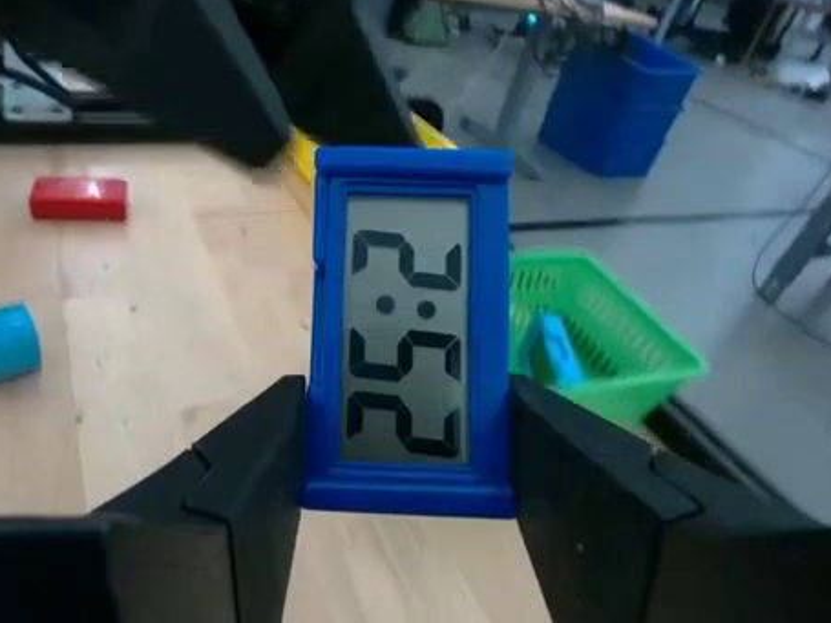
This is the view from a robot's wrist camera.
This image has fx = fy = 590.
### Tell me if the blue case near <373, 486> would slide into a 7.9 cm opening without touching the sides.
yes

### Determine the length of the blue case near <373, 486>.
6.0 cm

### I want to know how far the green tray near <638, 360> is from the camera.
34.0 cm

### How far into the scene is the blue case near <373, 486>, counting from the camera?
9.3 cm

